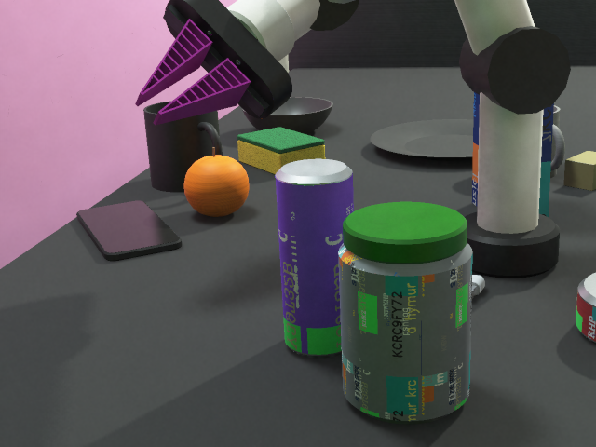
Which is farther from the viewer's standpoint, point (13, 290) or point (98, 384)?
point (13, 290)

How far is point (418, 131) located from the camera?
48.06 inches

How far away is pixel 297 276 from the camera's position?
1.965ft

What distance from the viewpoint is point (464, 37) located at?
69.36 inches

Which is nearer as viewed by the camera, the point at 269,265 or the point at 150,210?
the point at 269,265

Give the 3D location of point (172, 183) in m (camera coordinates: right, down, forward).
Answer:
(-0.147, -0.046, 1.025)

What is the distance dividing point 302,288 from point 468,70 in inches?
10.11

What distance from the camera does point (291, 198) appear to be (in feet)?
1.911

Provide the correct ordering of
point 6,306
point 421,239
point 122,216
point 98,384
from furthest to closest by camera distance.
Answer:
point 122,216, point 6,306, point 98,384, point 421,239

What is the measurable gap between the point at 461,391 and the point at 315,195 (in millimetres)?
156

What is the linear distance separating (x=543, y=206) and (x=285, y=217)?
13.90 inches

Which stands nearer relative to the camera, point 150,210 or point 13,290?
point 13,290

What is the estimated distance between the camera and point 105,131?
4.212 feet

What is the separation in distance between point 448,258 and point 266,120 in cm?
75.2

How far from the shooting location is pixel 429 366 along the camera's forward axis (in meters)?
0.515

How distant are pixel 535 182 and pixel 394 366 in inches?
11.28

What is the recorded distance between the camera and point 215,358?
0.627 metres

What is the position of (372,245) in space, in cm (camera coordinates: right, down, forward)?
(4.3, 1.3, 50.0)

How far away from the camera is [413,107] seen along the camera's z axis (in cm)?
142.2

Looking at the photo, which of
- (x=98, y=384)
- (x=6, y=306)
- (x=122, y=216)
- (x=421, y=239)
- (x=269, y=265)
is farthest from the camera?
(x=122, y=216)

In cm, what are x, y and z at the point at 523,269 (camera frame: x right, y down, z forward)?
(18.9, 3.9, 73.2)

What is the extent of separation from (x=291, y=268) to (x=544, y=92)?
25.8cm

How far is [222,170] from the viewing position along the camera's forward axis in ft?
2.955
